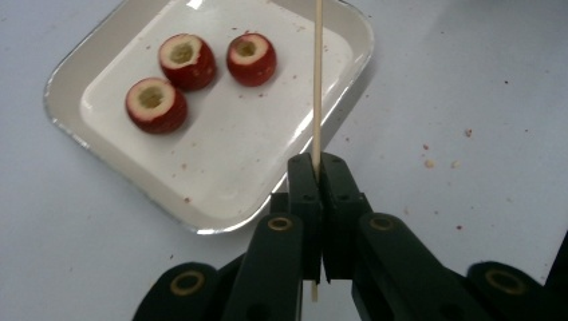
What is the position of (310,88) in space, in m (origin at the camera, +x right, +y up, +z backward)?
(0.015, 0.042, -0.169)

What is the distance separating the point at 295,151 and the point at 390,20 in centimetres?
10.7

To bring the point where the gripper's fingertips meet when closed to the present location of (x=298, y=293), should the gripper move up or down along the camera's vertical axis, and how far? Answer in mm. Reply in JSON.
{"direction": "down", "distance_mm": 16}

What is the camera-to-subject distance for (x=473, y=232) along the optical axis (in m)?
0.140

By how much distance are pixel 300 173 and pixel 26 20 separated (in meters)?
0.245

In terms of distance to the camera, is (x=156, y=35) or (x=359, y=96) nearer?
(x=359, y=96)

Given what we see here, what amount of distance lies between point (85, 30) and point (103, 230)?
143 millimetres

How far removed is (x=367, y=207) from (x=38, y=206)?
0.599 ft

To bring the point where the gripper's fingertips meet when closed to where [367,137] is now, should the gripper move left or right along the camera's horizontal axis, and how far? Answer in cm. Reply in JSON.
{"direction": "right", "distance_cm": 3.6}

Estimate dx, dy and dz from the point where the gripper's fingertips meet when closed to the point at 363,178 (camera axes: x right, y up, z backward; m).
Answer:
(0.032, -0.002, -0.040)

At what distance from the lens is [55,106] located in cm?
16.4

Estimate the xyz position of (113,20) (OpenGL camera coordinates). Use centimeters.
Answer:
(-10.6, 8.7, -17.9)

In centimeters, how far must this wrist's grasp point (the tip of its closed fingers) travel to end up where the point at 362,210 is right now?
4.0

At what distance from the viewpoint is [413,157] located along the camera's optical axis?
0.154 metres

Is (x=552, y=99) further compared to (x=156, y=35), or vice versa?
(x=156, y=35)

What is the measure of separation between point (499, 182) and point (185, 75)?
0.173 metres

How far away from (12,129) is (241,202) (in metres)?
0.155

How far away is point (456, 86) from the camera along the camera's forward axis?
0.542 ft

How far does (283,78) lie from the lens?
17.3cm

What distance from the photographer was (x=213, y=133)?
0.540ft

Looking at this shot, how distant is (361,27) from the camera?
0.540 ft

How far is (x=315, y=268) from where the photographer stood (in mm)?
79

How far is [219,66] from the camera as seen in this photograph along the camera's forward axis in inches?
7.02

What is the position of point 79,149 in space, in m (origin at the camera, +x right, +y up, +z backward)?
(-0.122, 0.007, -0.172)

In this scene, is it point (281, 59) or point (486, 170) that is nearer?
point (486, 170)
